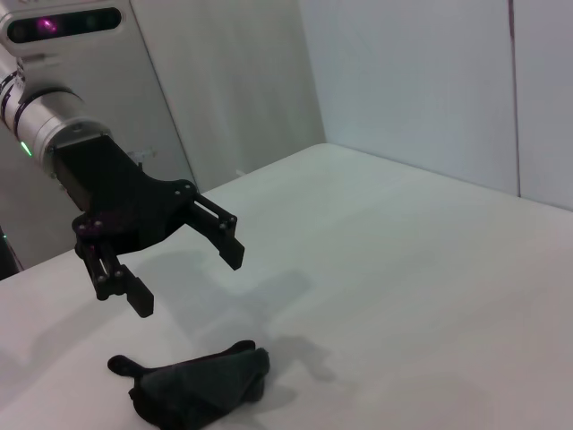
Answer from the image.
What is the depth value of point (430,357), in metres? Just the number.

0.431

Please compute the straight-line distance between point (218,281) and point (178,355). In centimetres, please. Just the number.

11.5

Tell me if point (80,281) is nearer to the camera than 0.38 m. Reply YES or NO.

NO

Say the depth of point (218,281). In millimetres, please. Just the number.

599

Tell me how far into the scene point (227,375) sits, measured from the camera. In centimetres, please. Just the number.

40.4

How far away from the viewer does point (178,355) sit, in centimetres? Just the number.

50.1

